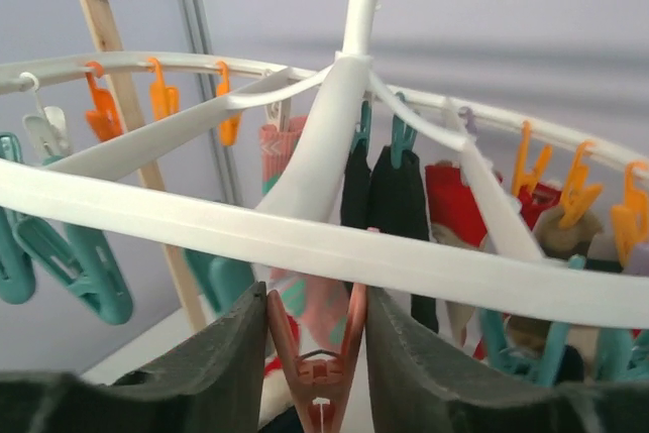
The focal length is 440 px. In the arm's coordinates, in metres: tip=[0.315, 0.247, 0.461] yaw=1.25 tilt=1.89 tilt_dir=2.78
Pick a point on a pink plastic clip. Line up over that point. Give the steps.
Pink plastic clip: at (322, 384)
Spot straight below the gripper: (316, 291)
Gap right in the image ~ 0.000 m
Gap up in the image ~ -0.022 m
Image right, in the arm's axes = (cos(yaw), sin(yaw)) = (cos(1.25), sin(1.25)) = (0.315, 0.949)
Image up, in the arm's axes = (-sin(yaw), cos(yaw)) = (-0.949, 0.315)
Move = gap right * image right + gap up * image up = 0.000 * (0.315, 0.949) + (-0.022) * (-0.949, 0.315) = (0.021, -0.007) m
Goal = tip + move = (0.315, 0.247) + (0.021, -0.007) = (0.336, 0.240) m
Distance to move = sqrt(0.021**2 + (-0.007)**2) = 0.022 m
Already lined up (within 0.02 m)? 0.022 >= 0.02, so no
